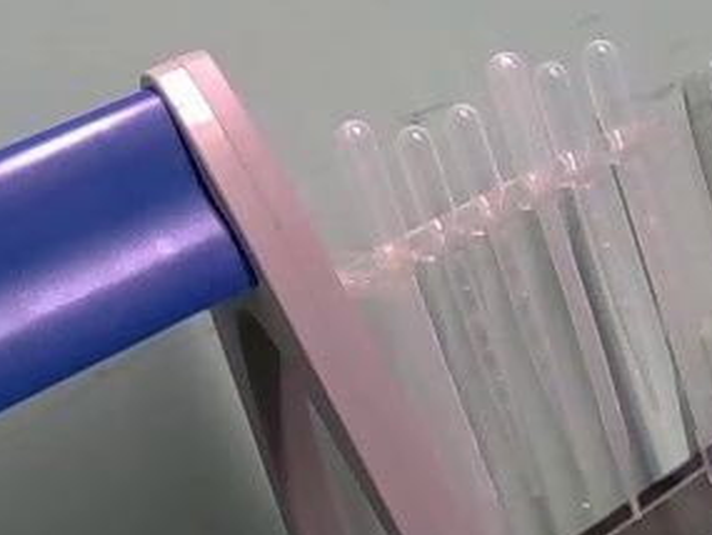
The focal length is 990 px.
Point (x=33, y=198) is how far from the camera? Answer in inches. 11in
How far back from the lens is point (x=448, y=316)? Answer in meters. 0.51m
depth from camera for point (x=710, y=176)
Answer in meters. 0.62m
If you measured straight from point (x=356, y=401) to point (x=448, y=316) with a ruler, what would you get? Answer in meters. 0.20m
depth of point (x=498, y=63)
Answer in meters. 0.55m
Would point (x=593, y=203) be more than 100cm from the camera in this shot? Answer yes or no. No
